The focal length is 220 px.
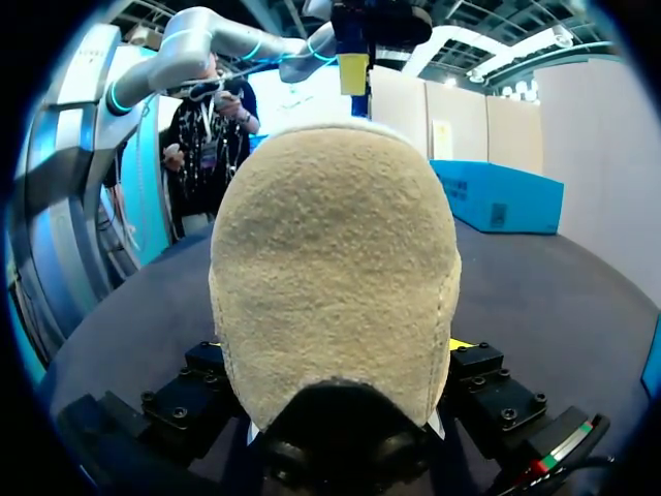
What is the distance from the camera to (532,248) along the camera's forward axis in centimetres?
29.6

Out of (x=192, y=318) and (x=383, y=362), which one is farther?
(x=192, y=318)

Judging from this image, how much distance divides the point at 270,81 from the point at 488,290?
206.6 cm

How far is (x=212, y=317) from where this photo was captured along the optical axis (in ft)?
0.557

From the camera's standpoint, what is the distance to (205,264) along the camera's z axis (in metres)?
0.274

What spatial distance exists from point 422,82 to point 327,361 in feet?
8.339

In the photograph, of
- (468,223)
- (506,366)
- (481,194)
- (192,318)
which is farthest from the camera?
(468,223)

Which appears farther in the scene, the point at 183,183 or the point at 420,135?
the point at 420,135

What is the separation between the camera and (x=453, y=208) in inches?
19.07

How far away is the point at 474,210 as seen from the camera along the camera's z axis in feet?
1.296

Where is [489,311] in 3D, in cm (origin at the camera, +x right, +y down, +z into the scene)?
(13.5, 5.4, 16.7)

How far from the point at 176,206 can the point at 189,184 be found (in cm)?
13.3

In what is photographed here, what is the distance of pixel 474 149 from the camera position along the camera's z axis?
192.7cm

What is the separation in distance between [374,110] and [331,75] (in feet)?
1.635

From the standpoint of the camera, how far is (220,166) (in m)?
0.774

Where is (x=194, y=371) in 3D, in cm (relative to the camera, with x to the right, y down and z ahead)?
(-5.9, 4.6, 6.1)

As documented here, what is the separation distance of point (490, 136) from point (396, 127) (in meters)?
1.221

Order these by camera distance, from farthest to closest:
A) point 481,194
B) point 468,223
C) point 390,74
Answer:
point 390,74
point 468,223
point 481,194

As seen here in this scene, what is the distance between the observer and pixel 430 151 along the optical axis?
1.946 metres

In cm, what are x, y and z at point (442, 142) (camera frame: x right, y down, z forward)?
(101.9, -117.4, 189.5)

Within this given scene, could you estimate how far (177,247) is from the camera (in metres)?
0.345

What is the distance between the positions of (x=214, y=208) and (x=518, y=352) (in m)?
1.059

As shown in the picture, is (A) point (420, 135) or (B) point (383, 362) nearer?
(B) point (383, 362)
